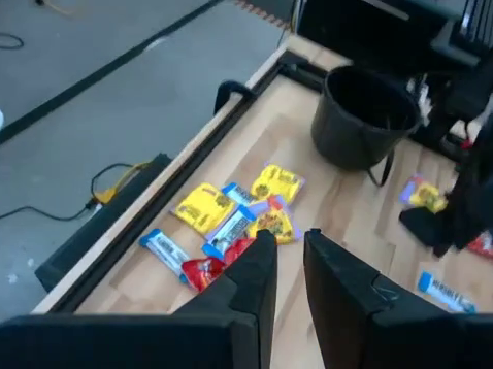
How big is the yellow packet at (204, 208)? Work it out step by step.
Physical size ≈ 7.2 cm
Opposite edges: (188, 195), (222, 223)
Size in pixels = √((222 - 188)² + (223 - 195)²) = 44 px
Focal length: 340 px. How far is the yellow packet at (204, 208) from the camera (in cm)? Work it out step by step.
Distance from the camera = focal length × physical size / size in pixels = 340 × 7.2 / 44 = 55.6 cm
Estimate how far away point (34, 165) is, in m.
1.43
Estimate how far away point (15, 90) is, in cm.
165.3
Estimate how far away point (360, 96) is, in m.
0.65
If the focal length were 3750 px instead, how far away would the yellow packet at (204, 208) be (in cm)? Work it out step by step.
Distance from the camera = focal length × physical size / size in pixels = 3750 × 7.2 / 44 = 613.6 cm
